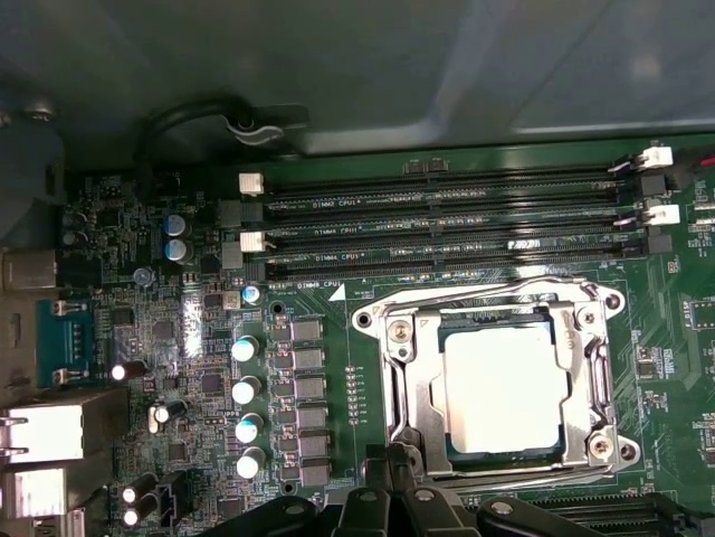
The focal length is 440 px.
Question: camera to the spot at (341,416) distance pls
Answer: about 0.163 metres

Question: quick q: the green board @ (370,337) under 0.075 metres from the cam?
Answer: no

Question: Report the depth value at the spot at (291,321).
Answer: about 0.164 metres

Question: Need depth of the cpu cover @ (407,382) from the camera.
Answer: about 0.159 metres

Question: How far is the spot at (278,215) from where the picture was taken?
Answer: about 0.164 metres

Question: From this vantage point, how far off is the spot at (391,261)?
Answer: about 0.166 metres

Question: Please determine how far apart the cpu cover @ (407,382) and the green board @ (370,337) are.
Answer: about 0.021 metres

Question: Report the depth value at the spot at (390,354).
Answer: about 0.161 metres

